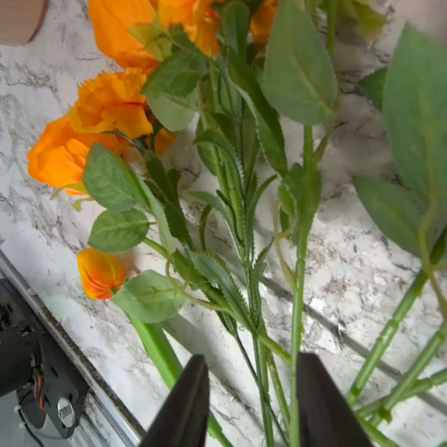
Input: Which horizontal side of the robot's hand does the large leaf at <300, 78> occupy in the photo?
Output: right
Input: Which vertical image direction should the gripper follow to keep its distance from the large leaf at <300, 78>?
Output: down
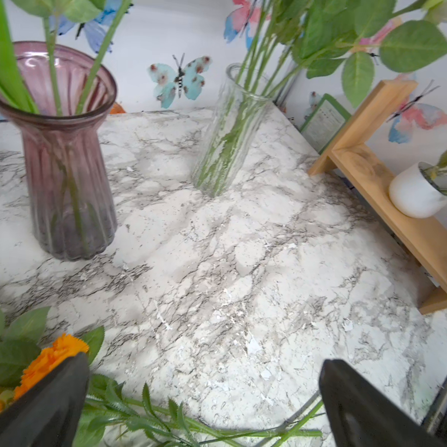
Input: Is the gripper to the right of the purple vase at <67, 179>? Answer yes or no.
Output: Yes
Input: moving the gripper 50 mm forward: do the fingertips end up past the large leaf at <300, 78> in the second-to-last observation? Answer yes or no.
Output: No
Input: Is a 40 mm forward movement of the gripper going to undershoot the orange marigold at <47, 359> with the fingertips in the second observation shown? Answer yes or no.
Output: Yes
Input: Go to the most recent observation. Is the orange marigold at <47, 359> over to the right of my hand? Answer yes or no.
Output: No
